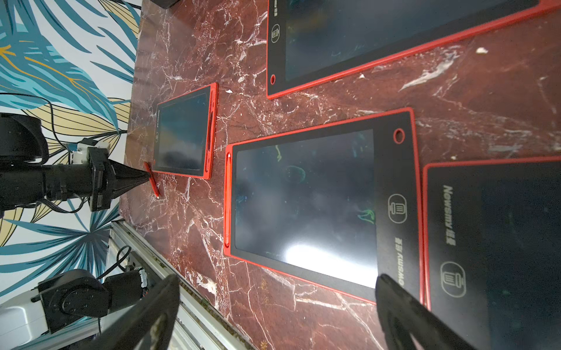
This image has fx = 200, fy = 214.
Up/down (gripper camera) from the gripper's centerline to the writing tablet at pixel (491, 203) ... Up
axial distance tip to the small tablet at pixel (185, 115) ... 30.1cm
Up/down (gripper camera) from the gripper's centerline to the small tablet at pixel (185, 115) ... Up
